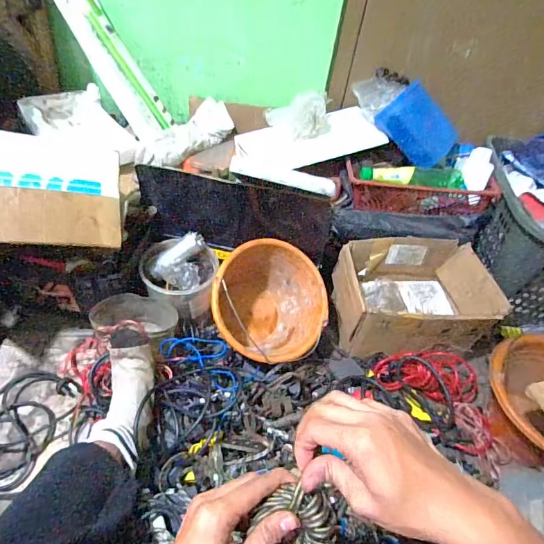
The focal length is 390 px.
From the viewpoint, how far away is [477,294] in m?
0.890

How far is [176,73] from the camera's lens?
3.299 ft

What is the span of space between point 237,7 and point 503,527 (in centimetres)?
101.1

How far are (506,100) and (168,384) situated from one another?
1012 millimetres

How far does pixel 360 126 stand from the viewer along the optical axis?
0.957 m

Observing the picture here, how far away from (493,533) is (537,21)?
102.4 cm

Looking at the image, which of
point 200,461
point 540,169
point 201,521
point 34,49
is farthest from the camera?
point 540,169

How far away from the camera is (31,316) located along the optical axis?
849 millimetres

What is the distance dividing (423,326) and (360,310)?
0.125 m

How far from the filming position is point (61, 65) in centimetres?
97.8

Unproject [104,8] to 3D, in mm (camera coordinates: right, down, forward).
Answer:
(-390, -613, 887)

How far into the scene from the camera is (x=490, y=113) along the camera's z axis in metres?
0.981

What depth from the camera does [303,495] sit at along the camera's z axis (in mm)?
315

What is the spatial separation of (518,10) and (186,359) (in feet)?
3.345

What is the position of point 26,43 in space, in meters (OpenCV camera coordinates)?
(-0.558, -0.520, 0.855)

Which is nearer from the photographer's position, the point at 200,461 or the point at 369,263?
the point at 200,461

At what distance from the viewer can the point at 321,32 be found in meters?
0.898

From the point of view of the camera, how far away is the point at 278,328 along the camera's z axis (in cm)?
93.1

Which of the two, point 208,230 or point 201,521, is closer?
point 201,521

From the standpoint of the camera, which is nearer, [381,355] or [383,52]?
[381,355]

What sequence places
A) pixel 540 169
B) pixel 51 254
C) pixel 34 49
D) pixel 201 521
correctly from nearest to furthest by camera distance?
1. pixel 201 521
2. pixel 51 254
3. pixel 34 49
4. pixel 540 169

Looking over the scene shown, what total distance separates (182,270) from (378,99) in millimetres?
605

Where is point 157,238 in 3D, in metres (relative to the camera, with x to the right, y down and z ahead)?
(-0.261, -0.076, 0.877)
